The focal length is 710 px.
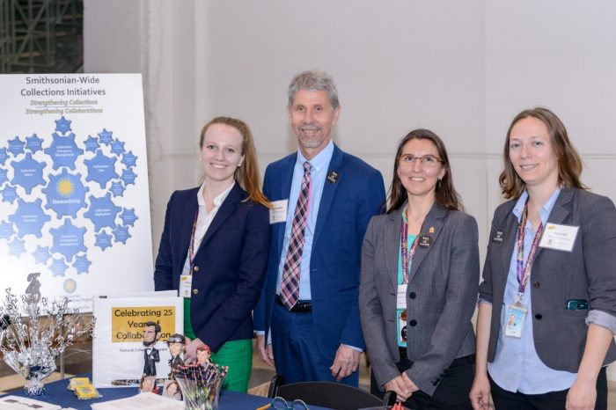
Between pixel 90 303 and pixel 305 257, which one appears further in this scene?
pixel 90 303

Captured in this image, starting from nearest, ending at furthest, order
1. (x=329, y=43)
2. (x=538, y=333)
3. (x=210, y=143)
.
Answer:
1. (x=538, y=333)
2. (x=210, y=143)
3. (x=329, y=43)

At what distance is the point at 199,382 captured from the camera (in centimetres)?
195

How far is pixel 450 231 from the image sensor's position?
2.59 m

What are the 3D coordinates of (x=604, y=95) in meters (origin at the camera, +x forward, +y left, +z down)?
(4.69, -1.95, -0.72)

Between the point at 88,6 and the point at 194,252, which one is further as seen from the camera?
the point at 88,6

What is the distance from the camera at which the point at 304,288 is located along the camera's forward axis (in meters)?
2.88

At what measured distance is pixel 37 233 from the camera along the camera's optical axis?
3.77 metres

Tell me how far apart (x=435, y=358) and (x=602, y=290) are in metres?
0.61

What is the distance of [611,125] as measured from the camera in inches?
185

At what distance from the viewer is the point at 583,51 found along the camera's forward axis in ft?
15.6

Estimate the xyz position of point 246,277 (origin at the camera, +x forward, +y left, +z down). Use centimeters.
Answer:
(282, 24, 29)

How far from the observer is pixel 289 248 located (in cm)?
293

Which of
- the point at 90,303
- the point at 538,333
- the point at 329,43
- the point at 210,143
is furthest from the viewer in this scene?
the point at 329,43

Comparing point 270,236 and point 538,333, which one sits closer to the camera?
point 538,333

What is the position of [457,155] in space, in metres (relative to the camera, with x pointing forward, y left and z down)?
(5.27, -1.10, -0.37)

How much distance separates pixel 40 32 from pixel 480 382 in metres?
11.6

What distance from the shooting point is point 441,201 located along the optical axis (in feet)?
8.86

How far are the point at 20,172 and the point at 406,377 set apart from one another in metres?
2.35

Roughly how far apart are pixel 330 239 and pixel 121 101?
5.35 feet

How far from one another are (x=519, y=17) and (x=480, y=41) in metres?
0.31

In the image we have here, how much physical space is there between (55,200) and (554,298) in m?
2.63

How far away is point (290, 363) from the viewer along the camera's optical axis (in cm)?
290
